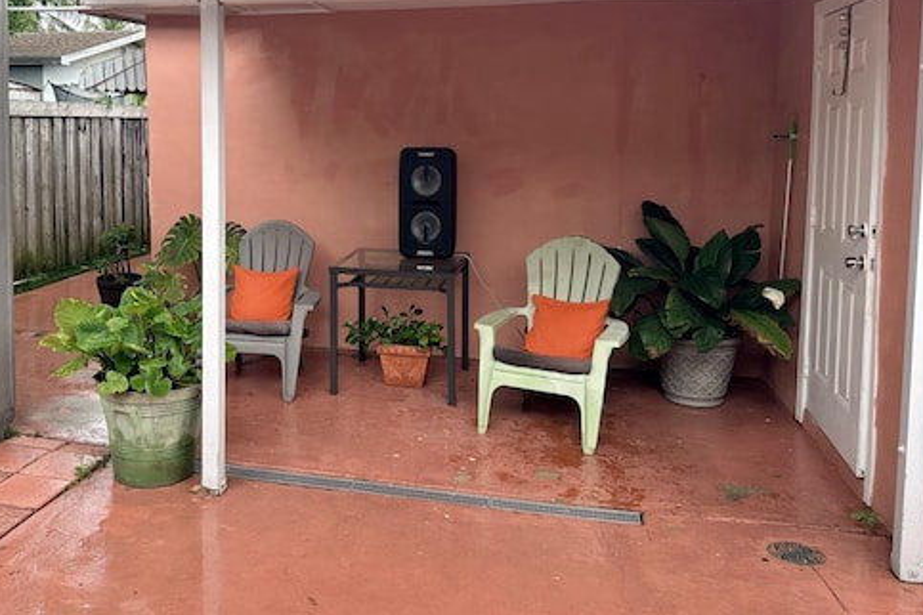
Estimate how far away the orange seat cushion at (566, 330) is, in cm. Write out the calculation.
Endpoints: (527, 327), (605, 327)
Actual span ≈ 36.1 cm
Span in pixels = 605 − 527 = 78 px
Focal length ≈ 850 px
Depth = focal length × actual span / span in pixels = 850 × 36.1 / 78 = 393.4 cm
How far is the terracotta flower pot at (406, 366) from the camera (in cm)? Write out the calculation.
Endpoints: (376, 352), (431, 352)
Actual span ≈ 29.7 cm
Span in pixels = 431 − 376 = 55 px
Depth = focal length × actual span / span in pixels = 850 × 29.7 / 55 = 459.0 cm
